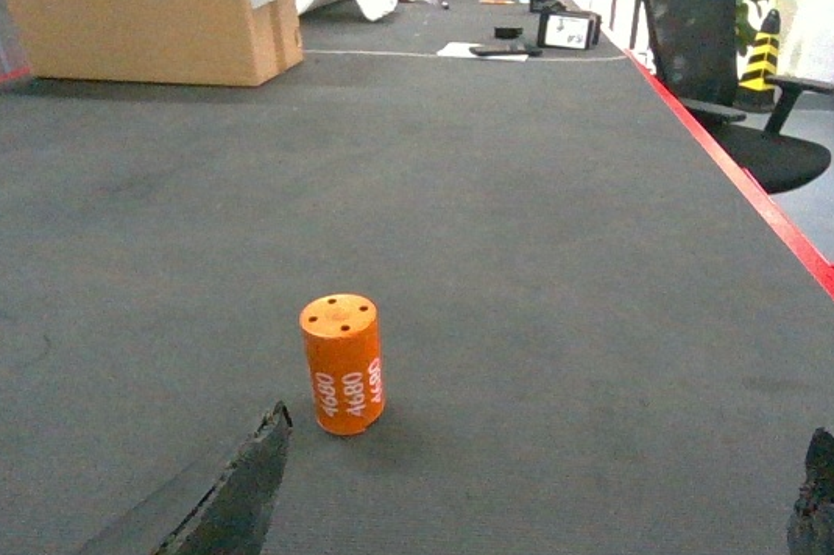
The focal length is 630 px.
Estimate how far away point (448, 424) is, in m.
0.41
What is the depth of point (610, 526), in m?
0.34
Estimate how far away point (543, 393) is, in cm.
43.5
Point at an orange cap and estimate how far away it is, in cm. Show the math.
Pixel: (342, 362)
Edges: (334, 293), (357, 433)
Apparent size = √((357 − 334)² + (433 − 293)²) = 142 px
True size ≈ 9.0 cm
Depth = focal length × true size ÷ apparent size = 630 × 9.0 ÷ 142 = 39.9 cm
